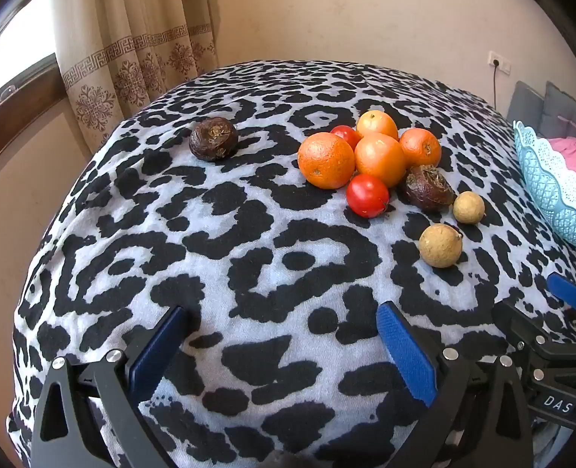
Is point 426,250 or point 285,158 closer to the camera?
point 426,250

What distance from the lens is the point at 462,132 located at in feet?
0.726

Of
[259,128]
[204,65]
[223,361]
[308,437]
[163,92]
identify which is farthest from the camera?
[204,65]

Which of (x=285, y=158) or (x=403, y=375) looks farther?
(x=285, y=158)

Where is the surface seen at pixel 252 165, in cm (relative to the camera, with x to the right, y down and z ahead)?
(-2.8, -5.4, 17.8)

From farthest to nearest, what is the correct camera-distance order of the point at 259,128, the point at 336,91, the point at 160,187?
1. the point at 336,91
2. the point at 259,128
3. the point at 160,187

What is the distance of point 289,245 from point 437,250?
86 millimetres

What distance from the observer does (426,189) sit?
0.138 meters

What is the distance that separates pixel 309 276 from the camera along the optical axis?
0.393ft

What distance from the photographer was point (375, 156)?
0.136 metres

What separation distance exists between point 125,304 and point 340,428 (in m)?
0.128

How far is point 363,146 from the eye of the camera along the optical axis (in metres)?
0.139

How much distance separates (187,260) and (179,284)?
1.6 cm

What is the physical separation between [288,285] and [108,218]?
153 millimetres

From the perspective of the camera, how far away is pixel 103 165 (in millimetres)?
182

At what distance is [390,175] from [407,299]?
8.1 centimetres

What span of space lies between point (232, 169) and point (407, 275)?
147 millimetres

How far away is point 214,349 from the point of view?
0.095 meters

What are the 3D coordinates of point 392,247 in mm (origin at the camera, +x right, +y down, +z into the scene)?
(63, 8, 130)

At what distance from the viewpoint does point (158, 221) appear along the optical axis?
0.146 meters

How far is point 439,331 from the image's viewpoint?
0.315ft

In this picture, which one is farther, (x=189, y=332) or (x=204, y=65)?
(x=204, y=65)

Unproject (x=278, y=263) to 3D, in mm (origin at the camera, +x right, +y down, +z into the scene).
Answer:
(-5, 16, 125)
